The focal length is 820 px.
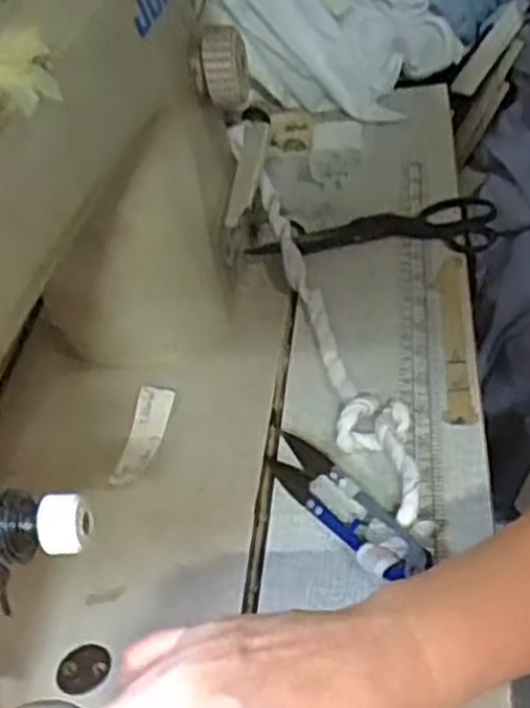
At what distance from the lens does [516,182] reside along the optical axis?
698mm

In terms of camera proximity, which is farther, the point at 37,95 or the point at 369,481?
the point at 369,481

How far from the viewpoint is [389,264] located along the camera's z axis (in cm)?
56.9

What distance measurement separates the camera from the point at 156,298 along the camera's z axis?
495 mm

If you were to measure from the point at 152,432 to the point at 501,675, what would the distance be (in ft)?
0.86

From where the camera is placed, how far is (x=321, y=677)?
0.828 feet

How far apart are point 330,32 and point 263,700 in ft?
1.99

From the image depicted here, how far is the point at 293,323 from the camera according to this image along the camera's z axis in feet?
1.75

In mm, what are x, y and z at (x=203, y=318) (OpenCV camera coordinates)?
(-36, -20, 516)

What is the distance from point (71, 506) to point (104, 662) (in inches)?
5.31

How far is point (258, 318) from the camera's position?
0.55 metres

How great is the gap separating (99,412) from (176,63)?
0.20 m

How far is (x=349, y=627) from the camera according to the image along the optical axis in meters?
0.27

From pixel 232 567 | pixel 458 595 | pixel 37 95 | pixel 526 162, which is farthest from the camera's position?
pixel 526 162

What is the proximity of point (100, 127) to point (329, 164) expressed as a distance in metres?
0.30

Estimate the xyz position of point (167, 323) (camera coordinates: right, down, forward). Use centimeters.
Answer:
(-5.6, -1.6, 50.5)

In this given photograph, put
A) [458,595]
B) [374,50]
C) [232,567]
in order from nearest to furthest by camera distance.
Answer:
1. [458,595]
2. [232,567]
3. [374,50]

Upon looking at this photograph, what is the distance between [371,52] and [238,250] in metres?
0.28

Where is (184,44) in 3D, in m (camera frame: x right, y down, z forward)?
(-0.043, -0.173, 0.506)

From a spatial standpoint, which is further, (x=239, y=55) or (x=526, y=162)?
(x=526, y=162)

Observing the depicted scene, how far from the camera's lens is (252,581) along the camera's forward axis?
0.39m

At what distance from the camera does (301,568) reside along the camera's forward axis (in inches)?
15.16
